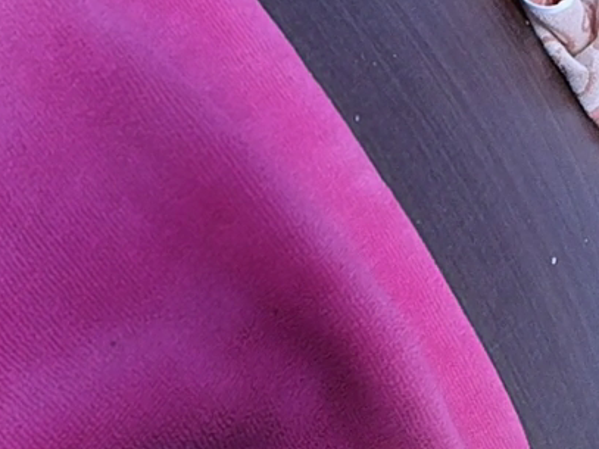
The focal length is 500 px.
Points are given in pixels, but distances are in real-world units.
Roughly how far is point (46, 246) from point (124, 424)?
0.123 feet

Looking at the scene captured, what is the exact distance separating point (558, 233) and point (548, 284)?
0.118 feet

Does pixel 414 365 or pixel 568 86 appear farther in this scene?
pixel 568 86

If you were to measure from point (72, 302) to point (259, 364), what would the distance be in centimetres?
4.1

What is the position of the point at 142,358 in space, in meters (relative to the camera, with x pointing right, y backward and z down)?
(-0.030, -0.092, 0.026)

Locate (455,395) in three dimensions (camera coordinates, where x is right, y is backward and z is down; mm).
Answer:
(45, -132, 48)

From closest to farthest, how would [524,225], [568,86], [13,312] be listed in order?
[13,312]
[524,225]
[568,86]

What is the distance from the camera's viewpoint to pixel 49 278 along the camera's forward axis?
0.085m

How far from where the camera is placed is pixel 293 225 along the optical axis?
0.368ft

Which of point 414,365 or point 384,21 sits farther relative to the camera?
point 384,21

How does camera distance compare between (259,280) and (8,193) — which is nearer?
(8,193)

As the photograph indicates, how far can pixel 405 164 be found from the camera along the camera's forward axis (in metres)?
0.169

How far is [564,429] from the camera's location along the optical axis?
0.638 ft

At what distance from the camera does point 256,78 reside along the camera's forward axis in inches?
4.92

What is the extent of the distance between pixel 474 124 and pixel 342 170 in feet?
0.342

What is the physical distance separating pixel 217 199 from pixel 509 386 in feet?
0.450

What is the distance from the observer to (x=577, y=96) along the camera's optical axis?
0.314 meters

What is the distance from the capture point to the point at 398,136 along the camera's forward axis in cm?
17.1

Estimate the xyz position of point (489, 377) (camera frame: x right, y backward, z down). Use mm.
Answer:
(59, -141, 46)

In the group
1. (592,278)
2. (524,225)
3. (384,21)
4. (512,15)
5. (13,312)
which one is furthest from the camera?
(512,15)

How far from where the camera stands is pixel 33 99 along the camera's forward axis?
0.091 metres

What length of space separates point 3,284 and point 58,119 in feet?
0.119

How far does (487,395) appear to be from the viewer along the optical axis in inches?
5.43
